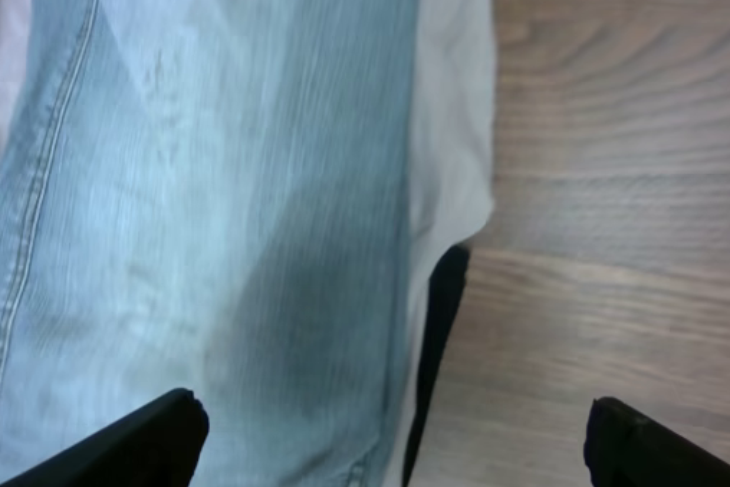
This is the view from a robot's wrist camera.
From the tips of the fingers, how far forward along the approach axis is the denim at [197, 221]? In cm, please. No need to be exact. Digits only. 13
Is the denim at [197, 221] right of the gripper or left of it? left
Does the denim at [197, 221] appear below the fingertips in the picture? no
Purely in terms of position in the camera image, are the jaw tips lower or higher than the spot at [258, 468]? higher
